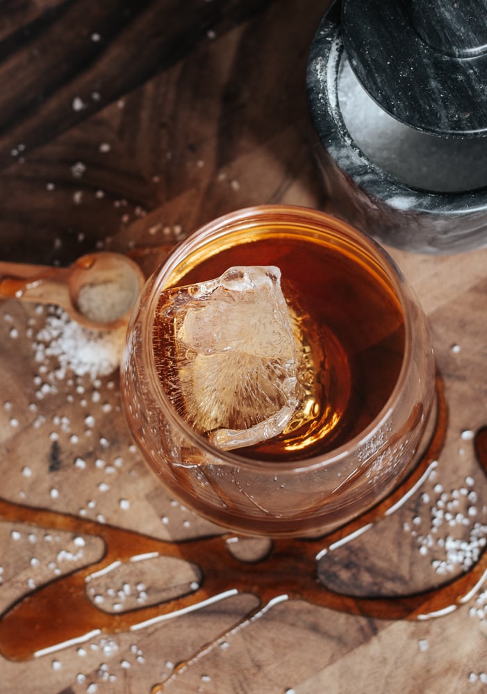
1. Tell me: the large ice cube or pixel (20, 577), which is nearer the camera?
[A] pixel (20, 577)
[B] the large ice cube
B
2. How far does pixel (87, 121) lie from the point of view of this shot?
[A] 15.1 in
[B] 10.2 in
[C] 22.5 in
A
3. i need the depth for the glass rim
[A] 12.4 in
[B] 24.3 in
A
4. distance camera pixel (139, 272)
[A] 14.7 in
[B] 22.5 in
A
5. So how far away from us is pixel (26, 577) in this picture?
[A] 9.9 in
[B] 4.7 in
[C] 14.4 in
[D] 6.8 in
C
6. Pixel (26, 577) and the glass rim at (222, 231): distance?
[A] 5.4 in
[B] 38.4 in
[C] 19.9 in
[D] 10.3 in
A
